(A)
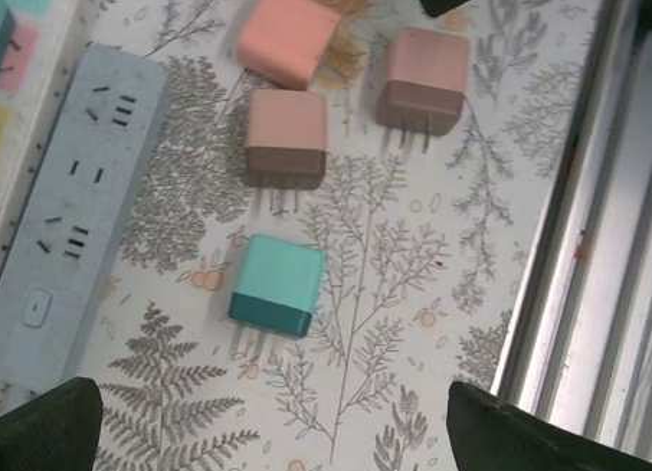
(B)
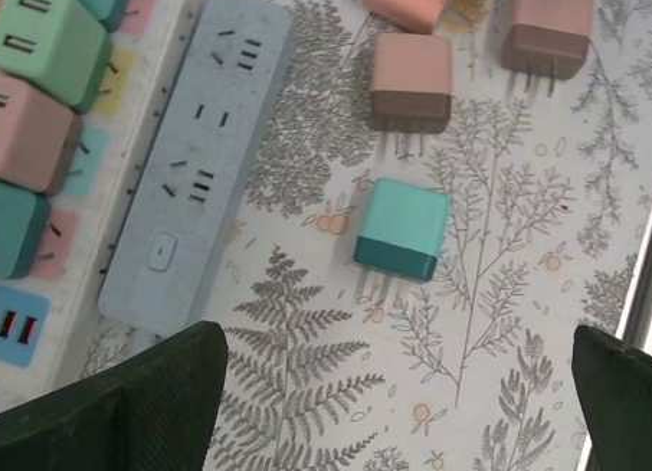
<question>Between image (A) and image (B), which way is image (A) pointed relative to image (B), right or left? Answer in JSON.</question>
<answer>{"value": "right"}</answer>
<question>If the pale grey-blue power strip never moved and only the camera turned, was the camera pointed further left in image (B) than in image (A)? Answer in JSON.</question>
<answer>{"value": "yes"}</answer>
